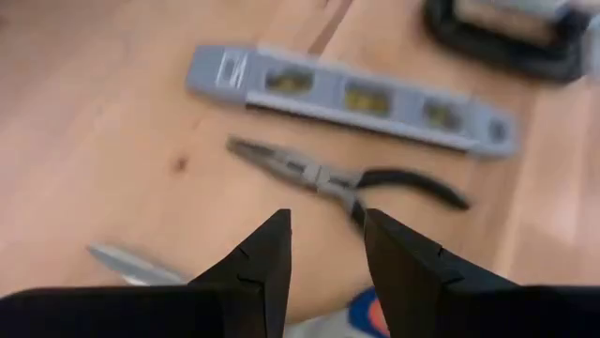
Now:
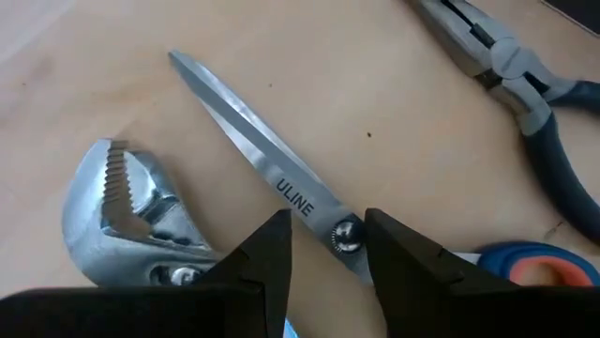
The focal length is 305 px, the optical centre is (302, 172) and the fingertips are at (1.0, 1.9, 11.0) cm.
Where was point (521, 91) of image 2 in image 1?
[331, 190]
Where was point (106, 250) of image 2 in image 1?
out of view
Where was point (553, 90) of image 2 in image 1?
[352, 182]
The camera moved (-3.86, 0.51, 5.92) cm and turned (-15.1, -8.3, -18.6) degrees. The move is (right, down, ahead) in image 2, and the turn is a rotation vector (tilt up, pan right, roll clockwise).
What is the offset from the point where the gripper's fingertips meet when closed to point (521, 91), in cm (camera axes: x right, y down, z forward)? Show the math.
Match in image 1: (331, 190)
Lens distortion: small
With the camera's turn undone = (331, 190) rotated by (15.1, 8.3, 18.6) degrees = (382, 126)
Disparity in x = 382 - 521 = -139 px
Pixels from centre = 382 - 302 = 80 px
Depth = (focal length × move right - pixels from centre × move ahead) / disparity = (305 × (-3.86) - 80 × 5.92) / (-139) = (-1177.3 - 473.6) / (-139) = -1650.9 / (-139) = 11.9 cm
Right of the camera ≈ 8.7 cm
Down from the camera ≈ -3.2 cm
Offset = (right, down, depth) - fingertips = (8.7, -3.2, 11.9) - (1.0, 1.9, 11.0) = (7.7, -5.1, 0.9) cm
Between the fingers? no
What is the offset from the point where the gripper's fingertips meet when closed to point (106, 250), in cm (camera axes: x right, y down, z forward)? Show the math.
Match in image 1: out of view, so can't triangulate
Depth ≈ 9.8 cm
Right of the camera = (x - centre x) × depth / focal length = (106 - 302) × 9.8 / 305 = -6.3 cm
Down from the camera = (y - centre y) × depth / focal length = (250 - 172) × 9.8 / 305 = 2.5 cm
Offset = (right, down, depth) - fingertips = (-6.3, 2.5, 9.8) - (1.0, 1.9, 11.0) = (-7.3, 0.6, -1.2) cm
Between the fingers? no
